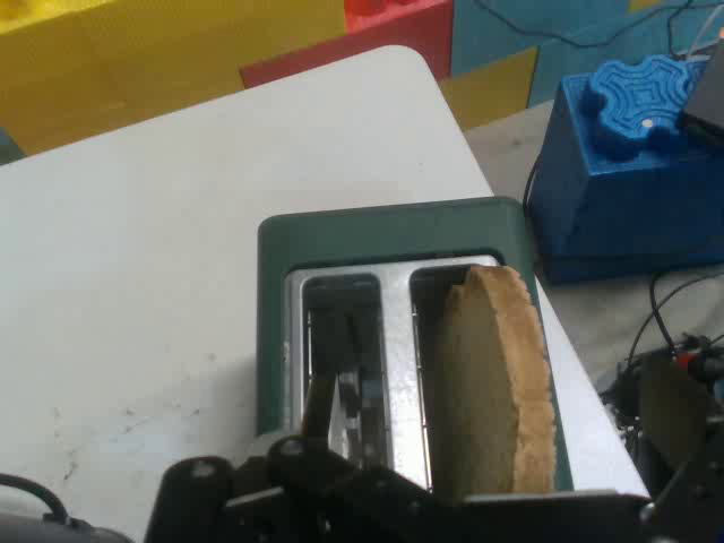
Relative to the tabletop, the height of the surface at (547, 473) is 0.20 m.
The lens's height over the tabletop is 0.44 m.
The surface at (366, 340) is 0.08 m above the tabletop.
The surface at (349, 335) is 0.09 m above the tabletop.
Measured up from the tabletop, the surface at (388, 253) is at 0.16 m.
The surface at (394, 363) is 0.16 m above the tabletop.
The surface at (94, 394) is 0.00 m above the tabletop.
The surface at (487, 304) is 0.20 m above the tabletop.
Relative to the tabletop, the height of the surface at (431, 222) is 0.16 m.
